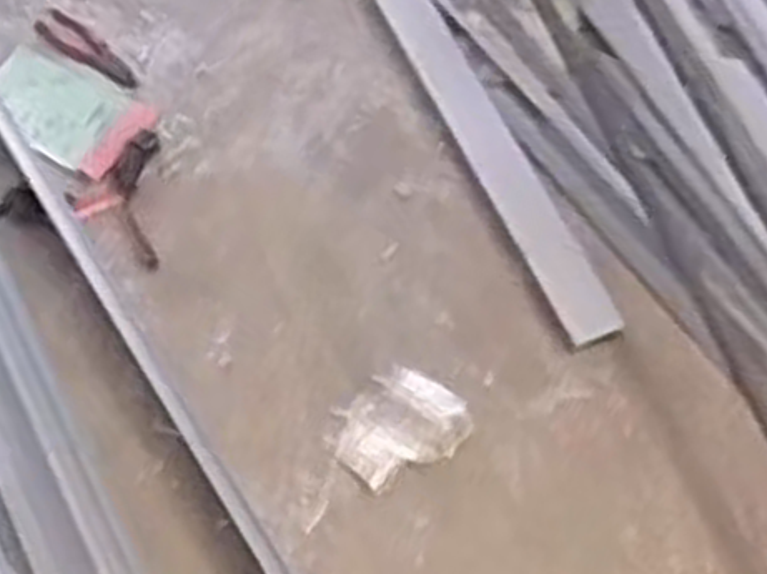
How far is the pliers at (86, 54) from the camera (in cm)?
171.3
